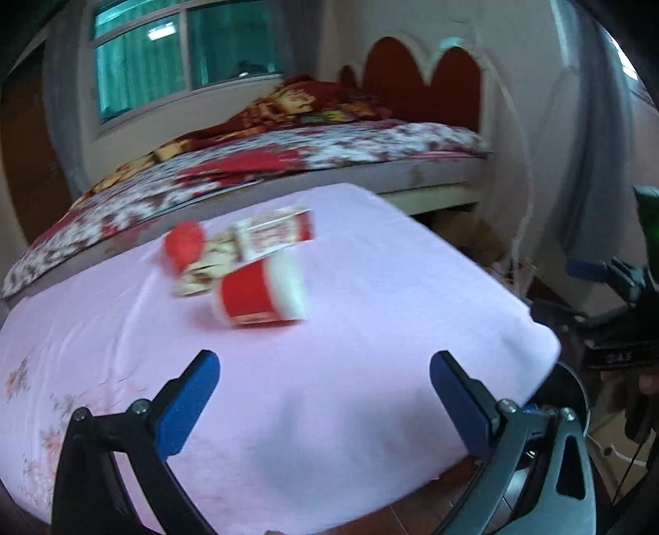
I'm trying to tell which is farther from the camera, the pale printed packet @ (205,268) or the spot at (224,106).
the spot at (224,106)
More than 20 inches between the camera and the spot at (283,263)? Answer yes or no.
no
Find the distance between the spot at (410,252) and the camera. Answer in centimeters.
33.1 centimeters
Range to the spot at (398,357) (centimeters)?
21.2 centimeters
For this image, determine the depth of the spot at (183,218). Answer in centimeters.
52.0 centimeters
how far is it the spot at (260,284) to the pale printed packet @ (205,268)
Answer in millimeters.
122 millimeters
